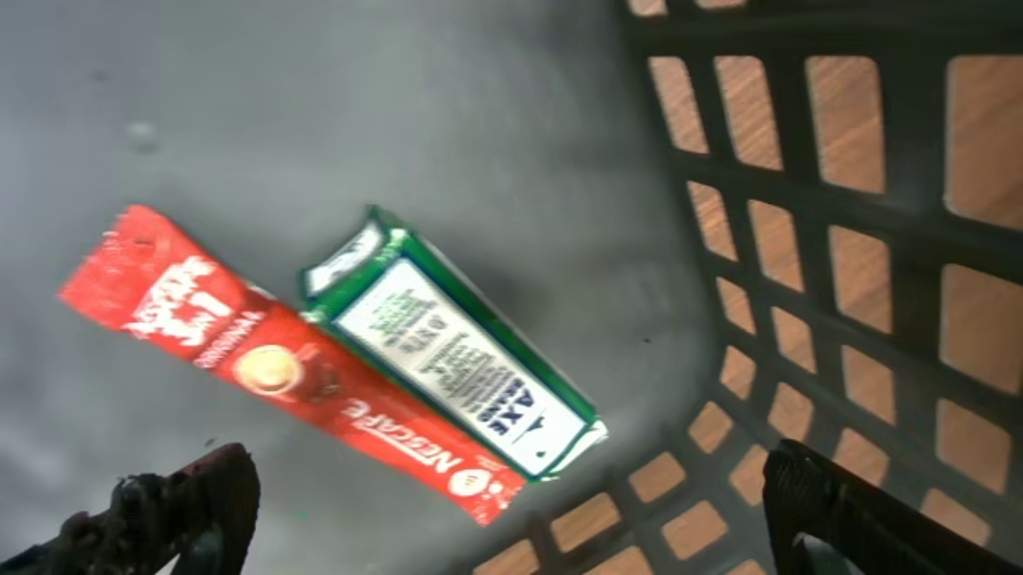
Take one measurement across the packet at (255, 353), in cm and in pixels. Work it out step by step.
Actual size ≈ 15.4 cm
Edges: (97, 248), (497, 515)
Size in the image = √((497 − 97)² + (515 − 248)²) = 481 px
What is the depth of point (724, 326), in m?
0.178
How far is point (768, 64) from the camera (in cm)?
9.6
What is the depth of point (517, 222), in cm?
15.8
